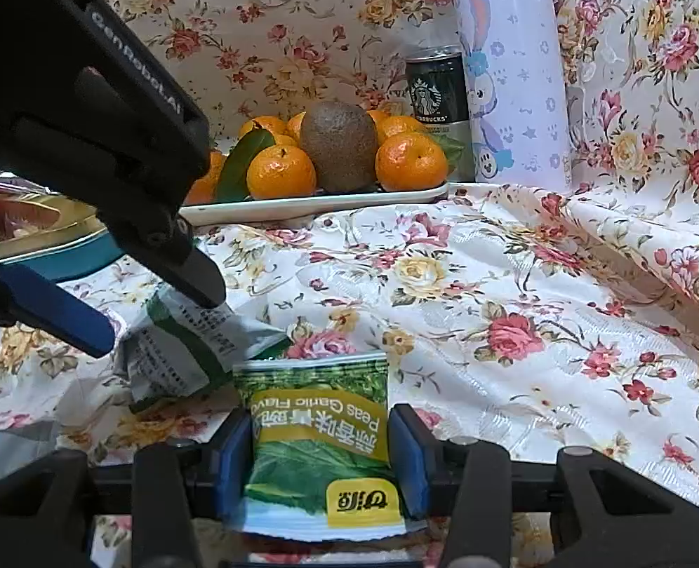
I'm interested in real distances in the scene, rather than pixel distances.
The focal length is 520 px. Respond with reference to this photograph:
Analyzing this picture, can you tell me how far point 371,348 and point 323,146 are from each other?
15.7 cm

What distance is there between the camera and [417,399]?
7.05 inches

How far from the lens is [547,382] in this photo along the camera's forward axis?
0.18 m

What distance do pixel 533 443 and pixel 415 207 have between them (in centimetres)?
16.0

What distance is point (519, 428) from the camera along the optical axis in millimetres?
162

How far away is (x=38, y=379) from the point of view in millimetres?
198

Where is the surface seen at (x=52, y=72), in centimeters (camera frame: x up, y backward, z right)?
(4.4, -8.8, -6.0)

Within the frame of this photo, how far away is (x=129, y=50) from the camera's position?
9.9 centimetres

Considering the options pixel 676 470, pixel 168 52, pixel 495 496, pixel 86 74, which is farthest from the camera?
pixel 168 52

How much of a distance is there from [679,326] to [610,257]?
0.157 ft

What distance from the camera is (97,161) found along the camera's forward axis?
113mm

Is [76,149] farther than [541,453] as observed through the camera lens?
No

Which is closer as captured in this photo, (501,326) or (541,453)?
(541,453)

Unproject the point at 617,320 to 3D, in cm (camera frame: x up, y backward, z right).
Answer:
(-1.5, -19.9, 11.3)

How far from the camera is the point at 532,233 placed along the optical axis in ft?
0.85

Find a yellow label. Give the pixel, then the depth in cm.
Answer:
(363, 503), 10.5 cm

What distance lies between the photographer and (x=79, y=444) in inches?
6.58

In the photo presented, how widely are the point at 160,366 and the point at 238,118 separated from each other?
304 millimetres
